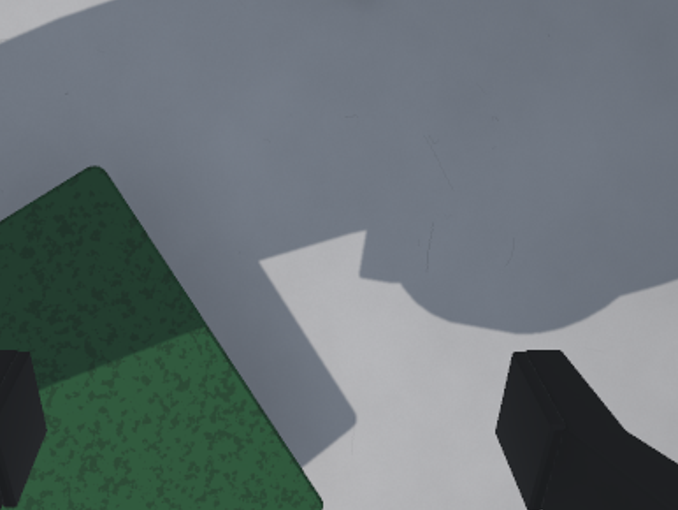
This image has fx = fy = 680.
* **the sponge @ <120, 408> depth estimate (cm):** 16.8
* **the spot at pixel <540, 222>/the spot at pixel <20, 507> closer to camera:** spot at pixel <20, 507>
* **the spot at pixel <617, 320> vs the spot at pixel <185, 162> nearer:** spot at pixel <185, 162>
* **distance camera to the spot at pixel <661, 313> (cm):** 26.0
